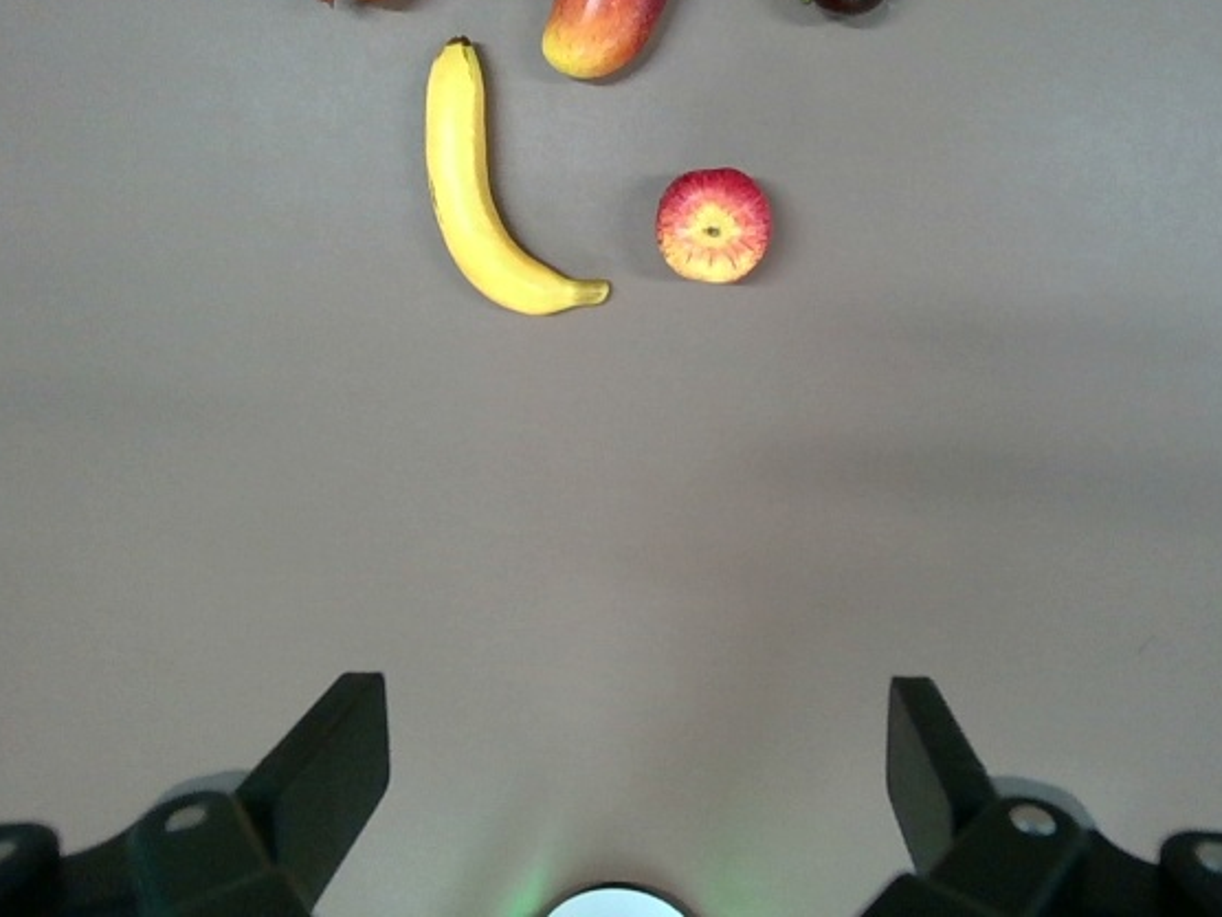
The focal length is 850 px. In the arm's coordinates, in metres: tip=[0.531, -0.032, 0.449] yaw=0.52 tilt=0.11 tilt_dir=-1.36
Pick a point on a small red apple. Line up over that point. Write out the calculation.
Small red apple: pixel (715, 212)
Going straight down, the gripper lands at: (696, 366)
Gap right in the image ≈ 0.014 m
Gap up in the image ≈ 0.106 m
Image right, in the arm's axes = (cos(yaw), sin(yaw)) = (cos(0.52), sin(0.52)) = (0.868, 0.497)
Image up, in the arm's axes = (-sin(yaw), cos(yaw)) = (-0.497, 0.868)
Move = gap right · image right + gap up · image up = 0.014 · (0.868, 0.497) + 0.106 · (-0.497, 0.868) = (-0.041, 0.099) m
Target = tip + move = (0.531, -0.032) + (-0.041, 0.099) = (0.490, 0.067) m
Length of the move = √((-0.041)² + 0.099²) = 0.107 m
Lined up already (within 0.02 m)? 0.107 ≥ 0.02, so no
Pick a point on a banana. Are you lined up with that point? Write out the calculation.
Banana: pixel (510, 278)
Going straight down, the gripper lands at: (696, 366)
Gap right in the image ≈ -0.122 m
Gap up in the image ≈ 0.066 m
Image right, in the arm's axes = (cos(yaw), sin(yaw)) = (cos(0.52), sin(0.52)) = (0.868, 0.497)
Image up, in the arm's axes = (-sin(yaw), cos(yaw)) = (-0.497, 0.868)
Move = gap right · image right + gap up · image up = -0.122 · (0.868, 0.497) + 0.066 · (-0.497, 0.868) = (-0.139, -0.003) m
Target = tip + move = (0.531, -0.032) + (-0.139, -0.003) = (0.392, -0.035) m
Length of the move = √((-0.139)² + (-0.003)²) = 0.139 m
Lined up (within 0.02 m)? 0.139 ≥ 0.02, so no
